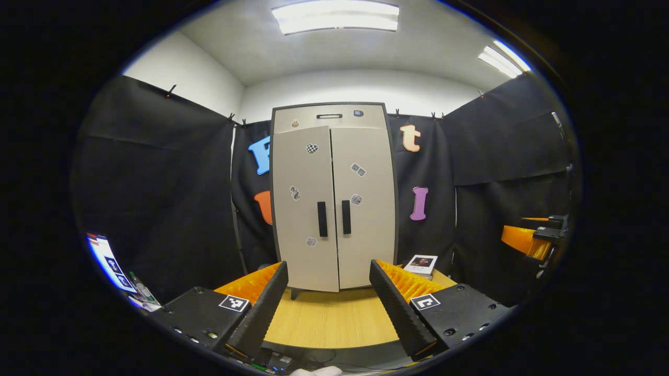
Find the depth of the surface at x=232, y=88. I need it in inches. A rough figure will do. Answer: The surface at x=232, y=88 sits about 57 inches away.
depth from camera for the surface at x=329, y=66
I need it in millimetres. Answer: The camera is 1671 millimetres from the surface at x=329, y=66.
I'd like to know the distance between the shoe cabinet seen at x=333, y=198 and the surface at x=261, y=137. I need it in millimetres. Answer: Just about 1033 millimetres.
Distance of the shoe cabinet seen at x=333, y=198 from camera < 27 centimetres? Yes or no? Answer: No.
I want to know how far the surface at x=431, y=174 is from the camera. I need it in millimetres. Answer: 1181 millimetres or so.
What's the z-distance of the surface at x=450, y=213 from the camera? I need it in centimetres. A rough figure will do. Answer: Around 114 centimetres.
